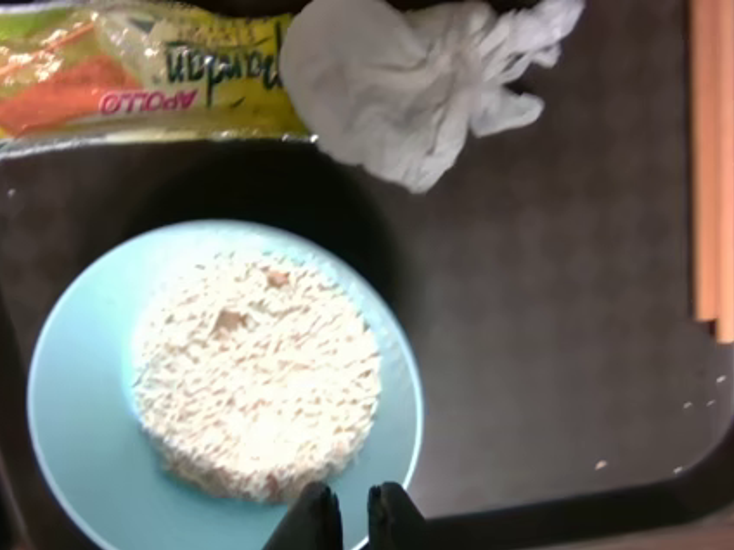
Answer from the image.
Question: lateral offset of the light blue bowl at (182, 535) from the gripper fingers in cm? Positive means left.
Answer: 5.7

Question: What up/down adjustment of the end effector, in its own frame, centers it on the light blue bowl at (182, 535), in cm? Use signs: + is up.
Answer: -8.4

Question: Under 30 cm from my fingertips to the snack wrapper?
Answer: yes

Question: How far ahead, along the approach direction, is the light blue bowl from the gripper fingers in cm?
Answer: 7.0

